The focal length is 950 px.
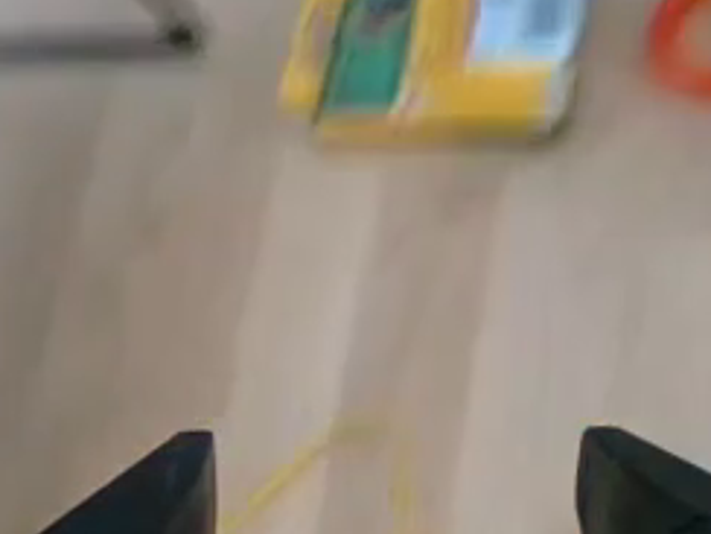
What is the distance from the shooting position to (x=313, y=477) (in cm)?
34.9

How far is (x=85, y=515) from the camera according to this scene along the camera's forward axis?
8.1 centimetres

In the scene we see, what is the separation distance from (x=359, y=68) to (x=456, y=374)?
0.437 ft

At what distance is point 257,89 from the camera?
16.41 inches

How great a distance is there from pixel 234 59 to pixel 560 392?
209 millimetres

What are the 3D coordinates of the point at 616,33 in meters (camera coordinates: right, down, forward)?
(0.099, -0.089, 0.371)

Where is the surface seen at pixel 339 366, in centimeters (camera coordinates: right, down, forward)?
(-0.7, 3.8, 36.1)

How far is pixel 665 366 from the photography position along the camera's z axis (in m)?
0.323

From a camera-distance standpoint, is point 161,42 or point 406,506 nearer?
point 406,506

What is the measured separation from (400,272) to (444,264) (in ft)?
0.056

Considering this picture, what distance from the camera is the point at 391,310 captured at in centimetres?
36.2

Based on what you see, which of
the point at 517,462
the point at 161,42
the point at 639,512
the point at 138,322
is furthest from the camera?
the point at 161,42

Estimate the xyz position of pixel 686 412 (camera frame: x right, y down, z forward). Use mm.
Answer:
(109, 48, 316)

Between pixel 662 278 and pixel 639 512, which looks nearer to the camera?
pixel 639 512

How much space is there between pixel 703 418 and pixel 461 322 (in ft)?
0.291

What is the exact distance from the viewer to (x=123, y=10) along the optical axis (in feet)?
1.504

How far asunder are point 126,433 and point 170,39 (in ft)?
0.608

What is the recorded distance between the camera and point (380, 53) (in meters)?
0.391

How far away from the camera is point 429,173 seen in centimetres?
37.6

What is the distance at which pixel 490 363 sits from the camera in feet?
1.124

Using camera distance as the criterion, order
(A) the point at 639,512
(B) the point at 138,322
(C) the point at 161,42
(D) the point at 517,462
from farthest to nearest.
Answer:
(C) the point at 161,42 > (B) the point at 138,322 > (D) the point at 517,462 > (A) the point at 639,512

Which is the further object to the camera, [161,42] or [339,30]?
[161,42]
